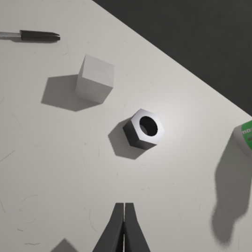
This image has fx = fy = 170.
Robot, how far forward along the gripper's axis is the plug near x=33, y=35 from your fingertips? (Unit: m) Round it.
approx. 0.06 meters

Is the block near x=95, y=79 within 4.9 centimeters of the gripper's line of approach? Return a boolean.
false

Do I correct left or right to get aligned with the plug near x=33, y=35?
left

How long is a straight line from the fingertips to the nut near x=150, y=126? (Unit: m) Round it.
approx. 0.10 meters

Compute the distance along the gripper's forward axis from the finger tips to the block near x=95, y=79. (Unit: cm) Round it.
approx. 4 centimeters

